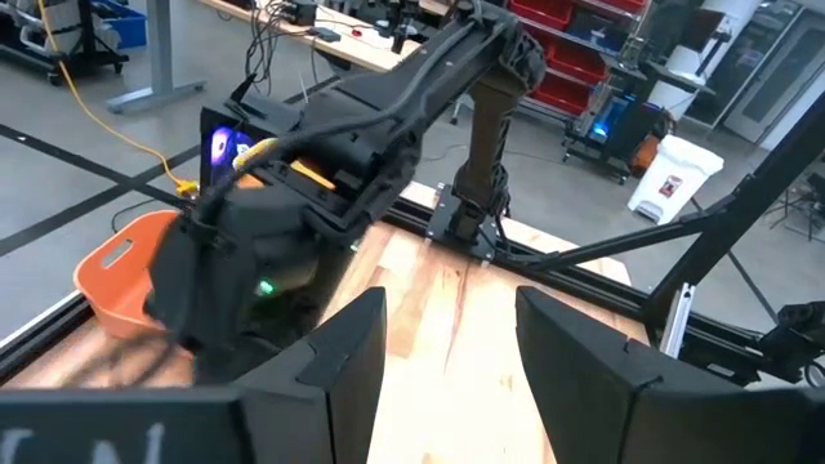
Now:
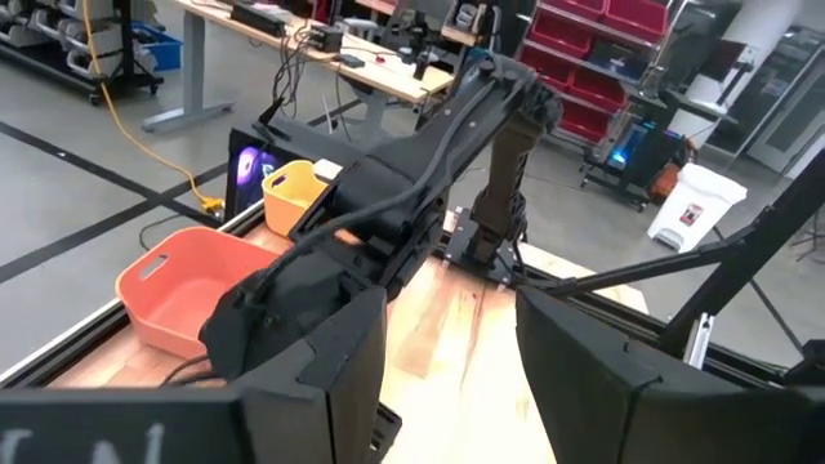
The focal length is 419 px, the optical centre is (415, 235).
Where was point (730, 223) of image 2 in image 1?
[707, 194]
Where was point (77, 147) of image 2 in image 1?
[39, 130]
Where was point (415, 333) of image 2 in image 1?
[398, 313]
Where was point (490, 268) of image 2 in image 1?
[473, 245]
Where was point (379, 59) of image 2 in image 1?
[356, 33]
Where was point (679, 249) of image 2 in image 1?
[659, 220]
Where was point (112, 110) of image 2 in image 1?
[74, 90]
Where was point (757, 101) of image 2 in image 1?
[733, 71]
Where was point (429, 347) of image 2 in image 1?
[413, 326]
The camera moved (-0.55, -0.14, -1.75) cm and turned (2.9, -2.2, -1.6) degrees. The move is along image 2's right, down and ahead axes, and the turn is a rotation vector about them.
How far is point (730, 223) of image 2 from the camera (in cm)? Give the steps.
In image 1: (707, 194)
Lens distortion: small
Without the rotation = (707, 194) rotated by (-2.9, 2.2, 1.6) degrees = (731, 223)
Shift in x = 731 - 730 = 1 px, too small to triangulate
Depth by eye ~ 364.0 cm
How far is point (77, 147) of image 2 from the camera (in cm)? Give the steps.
In image 1: (39, 130)
Lens distortion: small
Without the rotation = (39, 130) rotated by (-2.9, 2.2, 1.6) degrees = (74, 146)
Shift in x = 74 - 77 = -3 px, too small to triangulate
Depth by eye ~ 207.2 cm
